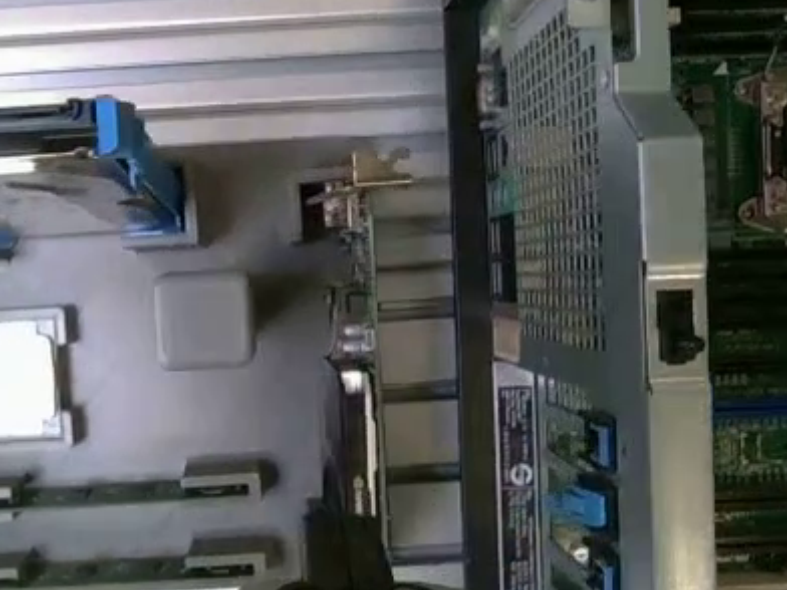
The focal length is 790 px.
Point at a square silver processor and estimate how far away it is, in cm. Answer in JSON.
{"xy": [7, 348], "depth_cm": 35.7}
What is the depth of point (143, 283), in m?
0.370
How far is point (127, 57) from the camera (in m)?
0.380
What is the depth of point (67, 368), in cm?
37.0
